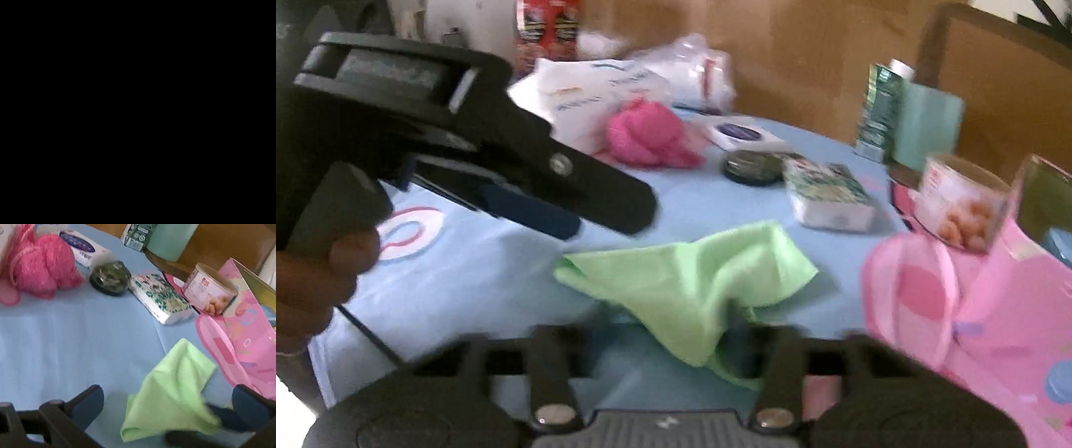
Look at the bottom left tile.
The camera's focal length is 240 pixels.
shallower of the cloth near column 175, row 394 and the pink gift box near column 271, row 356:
The cloth
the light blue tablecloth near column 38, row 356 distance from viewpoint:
164 millimeters
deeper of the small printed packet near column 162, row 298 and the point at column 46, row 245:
The small printed packet near column 162, row 298
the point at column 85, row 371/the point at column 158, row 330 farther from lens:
The point at column 158, row 330
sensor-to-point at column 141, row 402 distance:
164 millimeters
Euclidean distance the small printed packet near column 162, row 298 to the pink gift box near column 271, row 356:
160 millimeters
